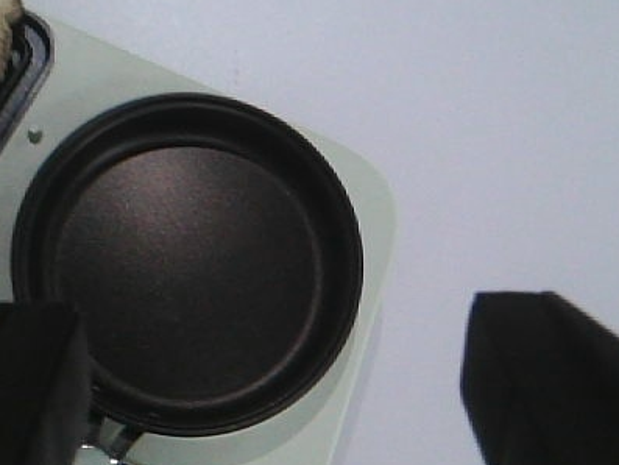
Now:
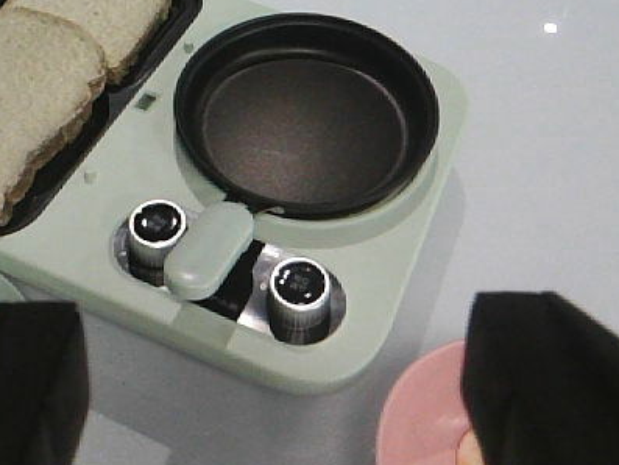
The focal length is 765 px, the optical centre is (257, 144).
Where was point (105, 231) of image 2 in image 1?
out of view
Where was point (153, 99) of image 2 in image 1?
out of view
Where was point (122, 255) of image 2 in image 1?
out of view
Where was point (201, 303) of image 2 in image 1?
out of view
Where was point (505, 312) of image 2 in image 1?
on the gripper
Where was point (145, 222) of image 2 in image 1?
out of view
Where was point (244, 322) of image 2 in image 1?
out of view
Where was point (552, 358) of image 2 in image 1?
on the gripper
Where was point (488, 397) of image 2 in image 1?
on the gripper
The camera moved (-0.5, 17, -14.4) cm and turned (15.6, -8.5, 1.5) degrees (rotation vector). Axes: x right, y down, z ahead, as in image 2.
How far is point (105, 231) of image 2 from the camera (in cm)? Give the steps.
In image 1: out of view, so can't triangulate
Depth by eye ≈ 43.2 cm
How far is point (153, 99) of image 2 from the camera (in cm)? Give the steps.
In image 1: out of view, so can't triangulate
Depth by eye ≈ 50.0 cm
